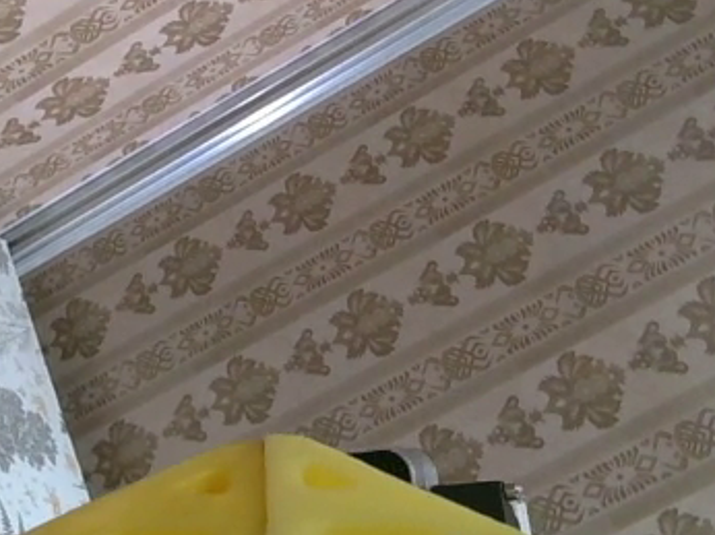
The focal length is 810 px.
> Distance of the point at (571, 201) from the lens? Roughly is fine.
about 0.77 meters
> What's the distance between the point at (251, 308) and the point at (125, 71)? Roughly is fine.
about 0.26 meters
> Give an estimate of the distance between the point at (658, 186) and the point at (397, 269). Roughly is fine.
about 0.25 meters
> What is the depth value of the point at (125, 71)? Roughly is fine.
about 0.72 meters
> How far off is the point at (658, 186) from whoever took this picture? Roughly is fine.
about 0.76 meters
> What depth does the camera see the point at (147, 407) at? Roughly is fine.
about 0.80 meters
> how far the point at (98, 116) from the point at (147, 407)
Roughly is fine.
about 0.29 meters
